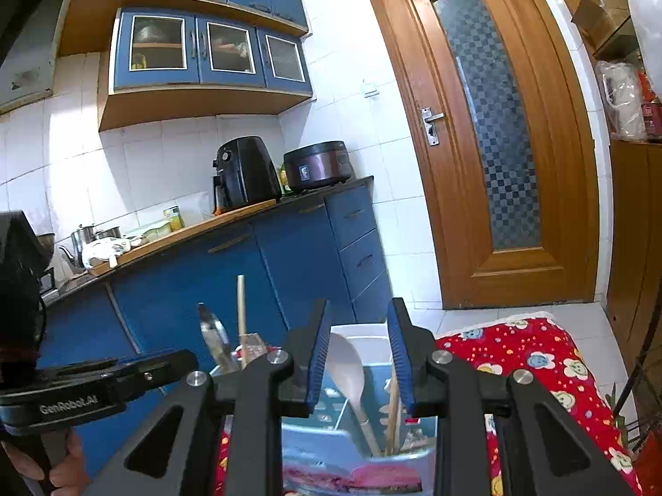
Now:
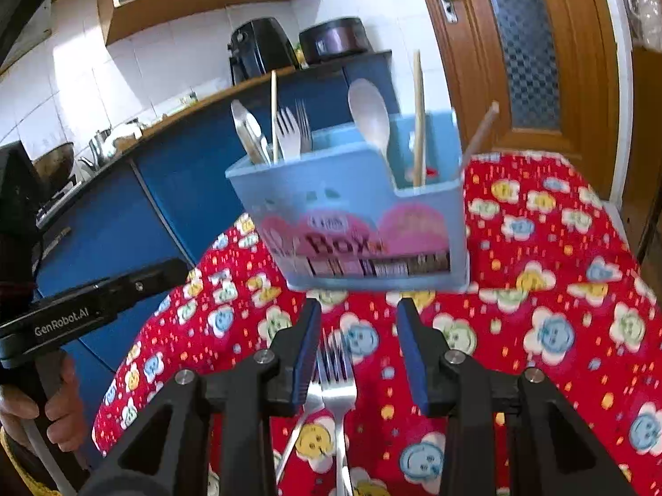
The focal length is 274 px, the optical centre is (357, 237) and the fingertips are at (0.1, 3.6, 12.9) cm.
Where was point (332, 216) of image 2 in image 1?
[306, 462]
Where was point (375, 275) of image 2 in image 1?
[349, 492]
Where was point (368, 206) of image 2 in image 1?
[341, 463]
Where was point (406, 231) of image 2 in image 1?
[378, 476]
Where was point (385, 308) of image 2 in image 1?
out of view
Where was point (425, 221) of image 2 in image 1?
[397, 472]
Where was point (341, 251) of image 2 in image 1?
[315, 478]
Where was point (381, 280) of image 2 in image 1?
[355, 495]
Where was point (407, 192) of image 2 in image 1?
[379, 459]
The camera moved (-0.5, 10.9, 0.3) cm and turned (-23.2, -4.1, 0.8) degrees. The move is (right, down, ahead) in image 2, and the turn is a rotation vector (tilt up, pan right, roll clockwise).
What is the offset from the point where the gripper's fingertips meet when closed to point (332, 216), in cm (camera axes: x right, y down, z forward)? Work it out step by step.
Match in image 1: (306, 462)
Lens distortion: too large to triangulate
Depth by eye ≈ 19.8 cm
Right of the camera = (x - centre x) · depth / focal length = (332 - 357) · 19.8 / 274 = -1.8 cm
Down from the camera = (y - centre y) · depth / focal length = (216 - 237) · 19.8 / 274 = -1.5 cm
Offset = (right, down, depth) - fingertips = (-1.8, -1.5, 19.8) - (0.1, 3.6, 12.9) = (-1.9, -5.1, 6.9) cm
Between the fingers? no
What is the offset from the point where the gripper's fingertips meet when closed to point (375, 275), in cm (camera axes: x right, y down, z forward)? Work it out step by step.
Match in image 1: (349, 492)
Lens distortion: too large to triangulate
Depth by eye ≈ 22.8 cm
Right of the camera = (x - centre x) · depth / focal length = (375 - 357) · 22.8 / 274 = 1.5 cm
Down from the camera = (y - centre y) · depth / focal length = (275 - 237) · 22.8 / 274 = 3.2 cm
Offset = (right, down, depth) - fingertips = (1.5, 3.2, 22.8) - (0.1, 3.6, 12.9) = (1.4, -0.4, 9.9) cm
Between the fingers? no
